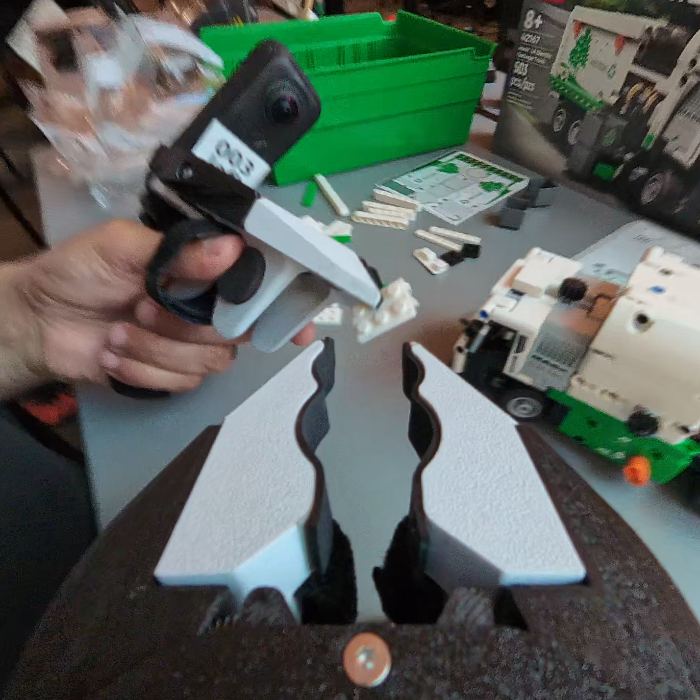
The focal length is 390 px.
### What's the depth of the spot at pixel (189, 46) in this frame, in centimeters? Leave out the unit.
45.5

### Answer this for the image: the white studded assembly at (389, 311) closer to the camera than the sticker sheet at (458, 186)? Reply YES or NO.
YES

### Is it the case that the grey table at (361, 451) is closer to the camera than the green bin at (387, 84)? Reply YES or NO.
YES

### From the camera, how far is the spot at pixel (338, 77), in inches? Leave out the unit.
16.4

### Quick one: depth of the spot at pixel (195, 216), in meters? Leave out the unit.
0.216

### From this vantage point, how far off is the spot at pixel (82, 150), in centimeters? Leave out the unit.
43.0

